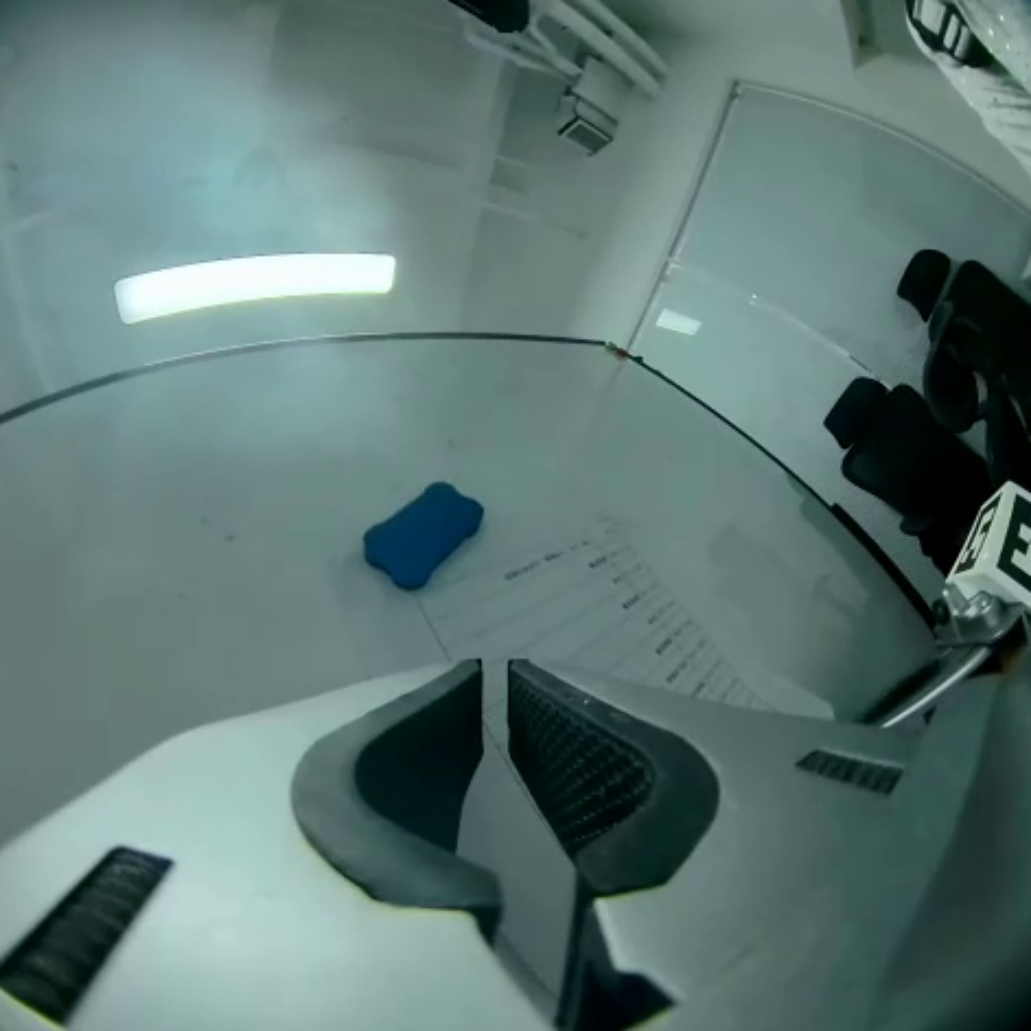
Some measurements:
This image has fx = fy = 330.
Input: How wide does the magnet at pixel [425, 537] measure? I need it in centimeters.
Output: I'd say 4.0 cm.
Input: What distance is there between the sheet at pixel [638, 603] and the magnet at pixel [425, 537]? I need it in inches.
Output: Looks like 5.6 in.
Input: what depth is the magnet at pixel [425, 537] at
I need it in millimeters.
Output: I'd say 188 mm.
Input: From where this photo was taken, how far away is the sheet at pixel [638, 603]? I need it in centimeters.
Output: Roughly 20.3 cm from the viewpoint.
